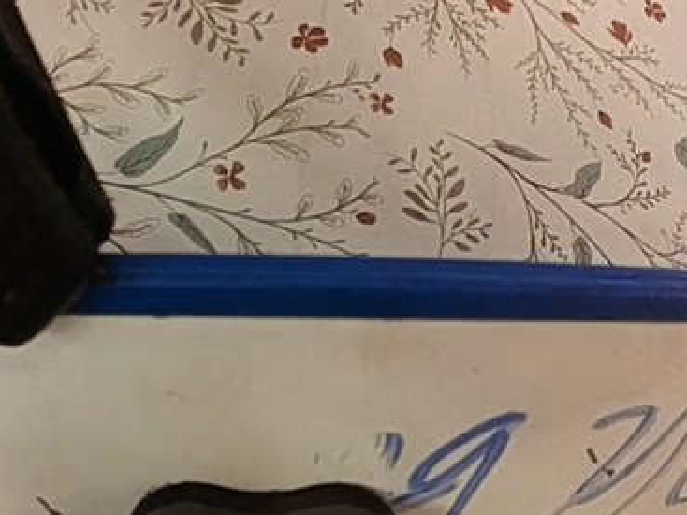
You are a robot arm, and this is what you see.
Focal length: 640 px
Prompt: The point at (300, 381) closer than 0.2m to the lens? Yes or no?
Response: Yes

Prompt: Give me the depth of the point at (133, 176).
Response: Approximately 0.249m

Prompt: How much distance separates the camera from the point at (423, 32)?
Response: Approximately 0.295m

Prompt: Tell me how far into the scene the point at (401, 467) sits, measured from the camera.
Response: Approximately 0.081m

